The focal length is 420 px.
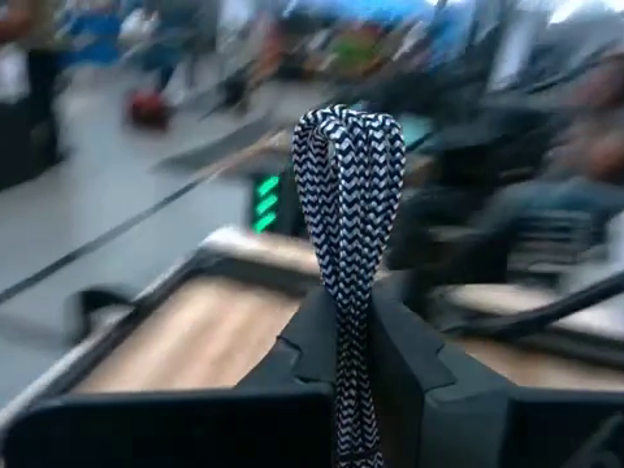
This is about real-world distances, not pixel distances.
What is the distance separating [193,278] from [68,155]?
3476mm

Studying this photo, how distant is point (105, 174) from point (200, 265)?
3.066 metres

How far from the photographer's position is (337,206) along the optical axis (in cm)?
9.5

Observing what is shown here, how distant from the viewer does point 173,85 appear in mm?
4725

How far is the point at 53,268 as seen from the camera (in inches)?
85.26

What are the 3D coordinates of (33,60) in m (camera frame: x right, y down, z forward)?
(-1.961, -1.222, 2.990)

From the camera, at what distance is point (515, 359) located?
1.903 feet

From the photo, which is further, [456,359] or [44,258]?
[44,258]

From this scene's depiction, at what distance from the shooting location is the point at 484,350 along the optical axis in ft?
1.940

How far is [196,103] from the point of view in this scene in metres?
4.786

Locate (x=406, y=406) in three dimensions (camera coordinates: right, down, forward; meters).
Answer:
(0.014, 0.026, 0.063)

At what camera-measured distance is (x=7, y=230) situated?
96.28 inches

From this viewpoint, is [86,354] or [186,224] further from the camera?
[186,224]

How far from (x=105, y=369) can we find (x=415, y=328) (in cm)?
50.4

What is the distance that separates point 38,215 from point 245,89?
271.1 centimetres

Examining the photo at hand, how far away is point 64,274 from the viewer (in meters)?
2.121

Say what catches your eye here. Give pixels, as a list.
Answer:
- black-and-white braided cable [349, 208]

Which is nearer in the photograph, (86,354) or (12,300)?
(86,354)
